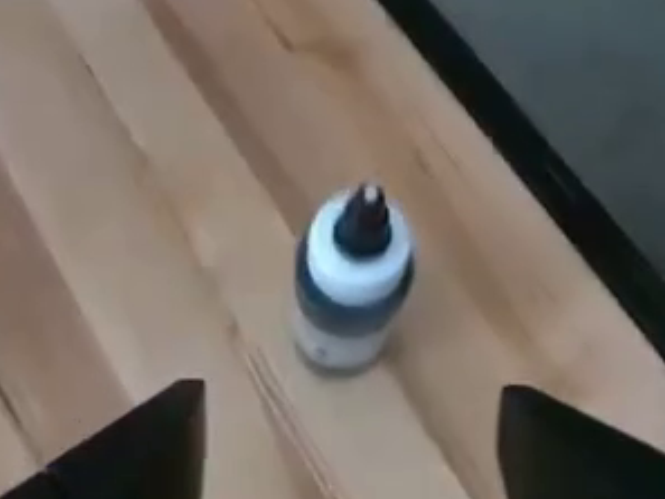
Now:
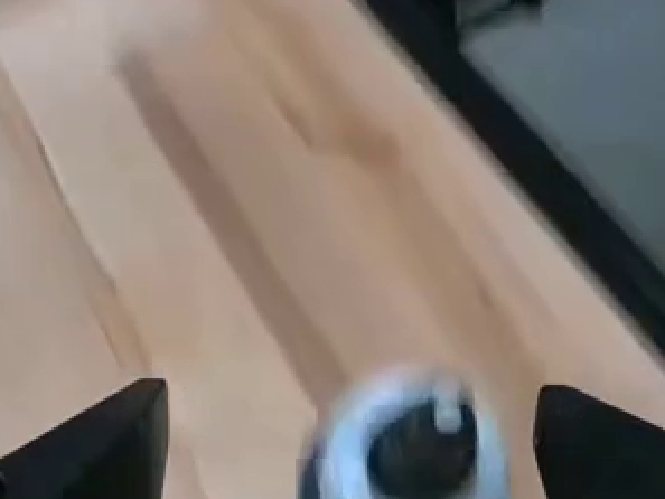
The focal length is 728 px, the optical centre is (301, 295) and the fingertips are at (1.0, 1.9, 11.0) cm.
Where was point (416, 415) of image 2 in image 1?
[356, 199]
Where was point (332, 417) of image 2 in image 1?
[308, 229]
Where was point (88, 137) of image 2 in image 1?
[118, 47]
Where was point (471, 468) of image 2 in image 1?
[392, 231]
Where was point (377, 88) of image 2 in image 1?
[341, 5]
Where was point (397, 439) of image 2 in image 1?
[352, 216]
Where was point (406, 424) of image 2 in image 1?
[357, 206]
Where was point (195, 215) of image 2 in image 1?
[204, 104]
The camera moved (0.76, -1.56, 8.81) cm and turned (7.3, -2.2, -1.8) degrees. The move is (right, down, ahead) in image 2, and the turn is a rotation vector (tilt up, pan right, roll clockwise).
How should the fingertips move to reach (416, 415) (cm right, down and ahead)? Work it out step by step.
In image 1: (356, 199)
Lens distortion: small
Corrected for the turn = (356, 199) rotated by (-7.3, 2.2, 1.8) degrees = (385, 294)
Parallax in y = 294 − 415 = -121 px
Pixels from centre = 294 − 295 = -1 px
Depth = (focal length × move down − pixels from centre × move ahead) ÷ parallax = (728 × (-1.56) − (-1) × 8.81) ÷ (-121) = (-1135.68 − (-8.81)) ÷ (-121) = -1126.87 ÷ (-121) = 9.3 cm
Right of the camera = (x − centre x) × depth ÷ focal length = (416 − 301) × 9.3 ÷ 728 = 1.5 cm
Down from the camera = (y − centre y) × depth ÷ focal length = (415 − 295) × 9.3 ÷ 728 = 1.5 cm
Offset = (right, down, depth) − fingertips = (1.5, 1.5, 9.3) − (1.0, 1.9, 11.0) = (0.5, -0.4, -1.7) cm
If I closed now, would that point be between the fingertips? yes
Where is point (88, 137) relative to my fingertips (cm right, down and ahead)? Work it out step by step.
In image 1: (118, 47)
Lens distortion: small
Corrected for the turn = (118, 47) rotated by (-7.3, 2.2, 1.8) degrees = (159, 143)
Parallax in x = 159 − 88 = 71 px
Pixels from centre = 159 − 301 = -142 px
Depth = (focal length × move right − pixels from centre × move ahead) ÷ parallax = (728 × 0.76 − (-142) × 8.81) ÷ 71 = (553.28 − (-1251.02)) ÷ 71 = 1804.3 ÷ 71 = 25.4 cm
Right of the camera = (x − centre x) × depth ÷ focal length = (88 − 301) × 25.4 ÷ 728 = -7.4 cm
Down from the camera = (y − centre y) × depth ÷ focal length = (137 − 295) × 25.4 ÷ 728 = -5.5 cm
Offset = (right, down, depth) − fingertips = (-7.4, -5.5, 25.4) − (1.0, 1.9, 11.0) = (-8.4, -7.4, 14.4) cm
If I closed now, would that point be between the fingertips? no
